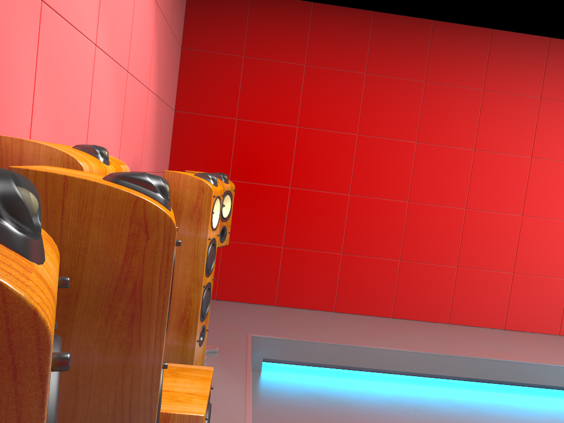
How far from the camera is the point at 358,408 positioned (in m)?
2.94

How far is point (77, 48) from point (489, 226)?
3.54 m

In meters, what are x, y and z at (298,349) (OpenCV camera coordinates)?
(0.11, 0.93, 3.31)

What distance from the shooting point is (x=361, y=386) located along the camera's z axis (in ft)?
10.7

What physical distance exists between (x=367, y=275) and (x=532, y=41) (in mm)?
2381

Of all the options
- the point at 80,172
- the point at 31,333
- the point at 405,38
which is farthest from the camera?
the point at 405,38

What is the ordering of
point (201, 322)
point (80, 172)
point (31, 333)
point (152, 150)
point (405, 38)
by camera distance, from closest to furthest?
point (31, 333), point (80, 172), point (201, 322), point (152, 150), point (405, 38)

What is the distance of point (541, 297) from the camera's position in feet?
13.9

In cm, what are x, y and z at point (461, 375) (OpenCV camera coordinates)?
(125, 114, 340)

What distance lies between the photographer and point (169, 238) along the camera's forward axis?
2.34 ft

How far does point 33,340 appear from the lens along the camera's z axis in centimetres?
22

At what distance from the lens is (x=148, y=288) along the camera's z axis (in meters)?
0.71

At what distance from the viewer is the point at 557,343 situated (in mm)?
4006

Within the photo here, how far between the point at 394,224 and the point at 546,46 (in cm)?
194

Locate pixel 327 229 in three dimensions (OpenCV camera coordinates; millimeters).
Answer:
(379, 149, 4070)

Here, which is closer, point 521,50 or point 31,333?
point 31,333

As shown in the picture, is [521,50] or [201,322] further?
[521,50]

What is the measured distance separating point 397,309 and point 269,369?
1358mm

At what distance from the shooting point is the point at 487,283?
4.19 meters

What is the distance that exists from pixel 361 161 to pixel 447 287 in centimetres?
131

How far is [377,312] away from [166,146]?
2.20 m

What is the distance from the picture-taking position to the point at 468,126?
4078 millimetres

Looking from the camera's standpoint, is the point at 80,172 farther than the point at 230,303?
No
